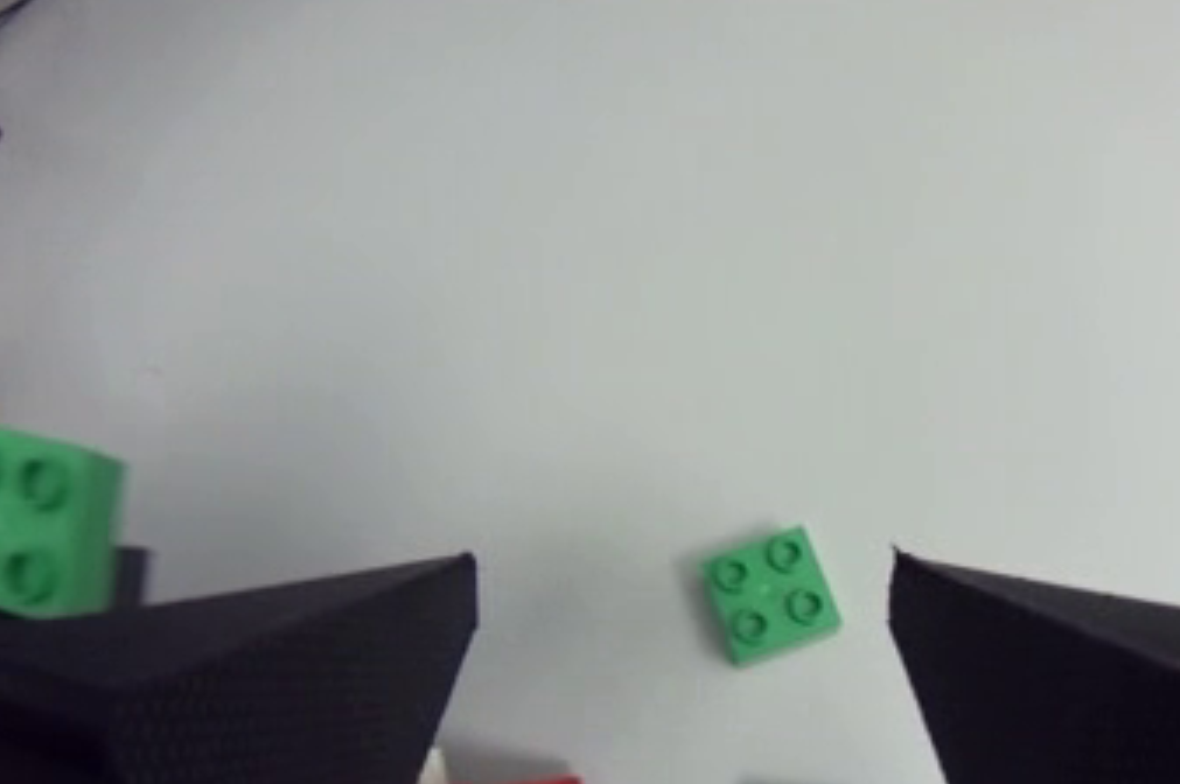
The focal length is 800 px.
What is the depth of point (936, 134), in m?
0.314
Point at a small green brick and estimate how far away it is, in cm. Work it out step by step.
Pixel: (768, 589)
Edges: (750, 544), (789, 649)
Apparent size = √((789 - 750)² + (649 - 544)²) = 112 px
True size ≈ 3.2 cm
Distance from the camera = focal length · true size / apparent size = 800 · 3.2 / 112 = 22.9 cm
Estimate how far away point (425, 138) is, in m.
0.346
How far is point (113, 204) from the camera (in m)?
0.365
